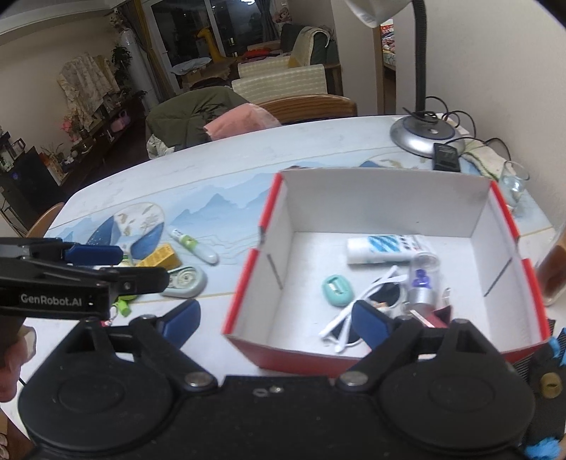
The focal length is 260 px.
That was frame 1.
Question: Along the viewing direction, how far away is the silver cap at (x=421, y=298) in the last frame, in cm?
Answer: 24.6cm.

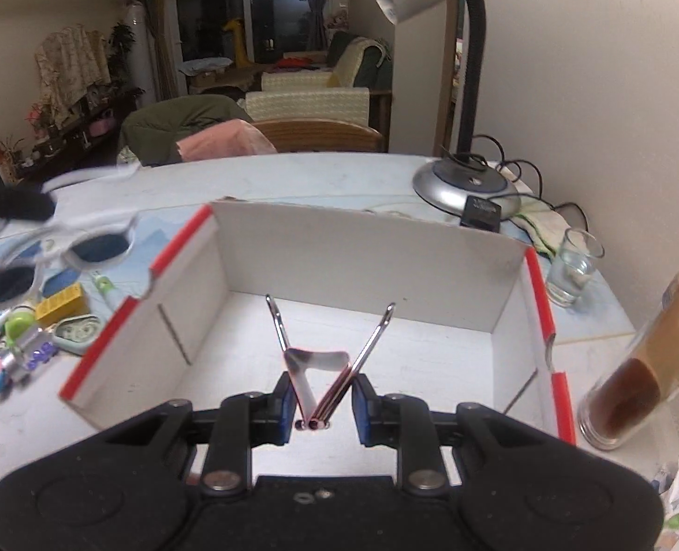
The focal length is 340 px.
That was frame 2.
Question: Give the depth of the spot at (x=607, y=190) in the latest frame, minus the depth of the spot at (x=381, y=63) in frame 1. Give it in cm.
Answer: -124.2cm.

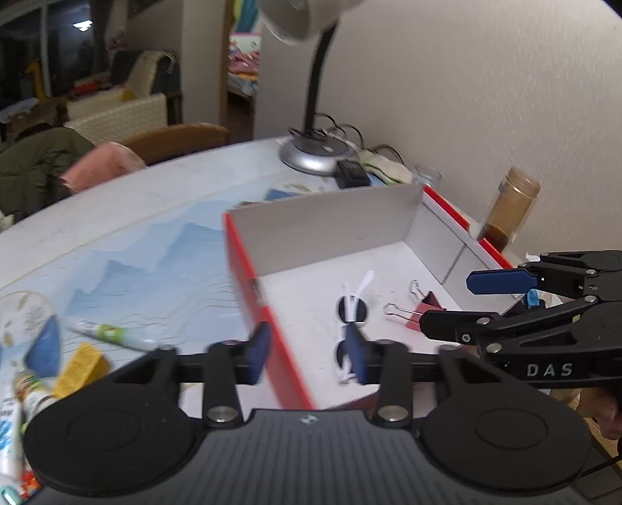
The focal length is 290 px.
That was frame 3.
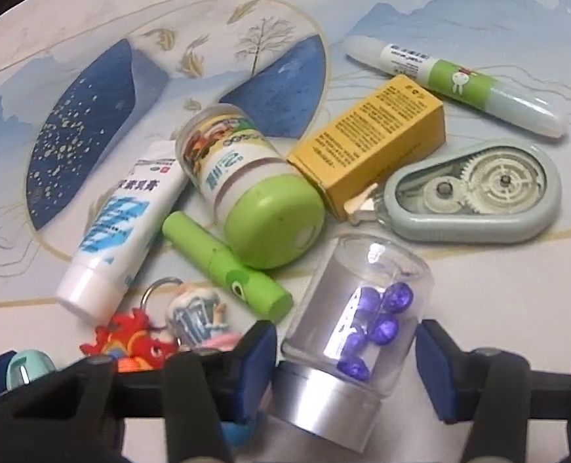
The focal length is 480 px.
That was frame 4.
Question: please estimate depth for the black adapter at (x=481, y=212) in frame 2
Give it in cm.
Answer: 41.6cm.

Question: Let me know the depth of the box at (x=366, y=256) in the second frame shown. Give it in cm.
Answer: 29.7cm.

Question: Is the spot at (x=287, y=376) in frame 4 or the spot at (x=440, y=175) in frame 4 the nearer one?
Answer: The spot at (x=287, y=376) in frame 4.

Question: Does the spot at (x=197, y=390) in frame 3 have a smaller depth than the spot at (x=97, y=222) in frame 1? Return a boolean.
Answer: True

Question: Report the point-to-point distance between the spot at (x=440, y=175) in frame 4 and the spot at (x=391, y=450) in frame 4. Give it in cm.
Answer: 12.4cm.

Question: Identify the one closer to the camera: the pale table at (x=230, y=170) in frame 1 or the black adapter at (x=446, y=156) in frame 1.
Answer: The black adapter.

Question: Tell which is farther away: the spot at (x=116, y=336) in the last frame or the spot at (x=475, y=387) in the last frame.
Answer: The spot at (x=116, y=336) in the last frame.

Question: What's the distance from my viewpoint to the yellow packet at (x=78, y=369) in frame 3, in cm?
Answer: 20.8cm.

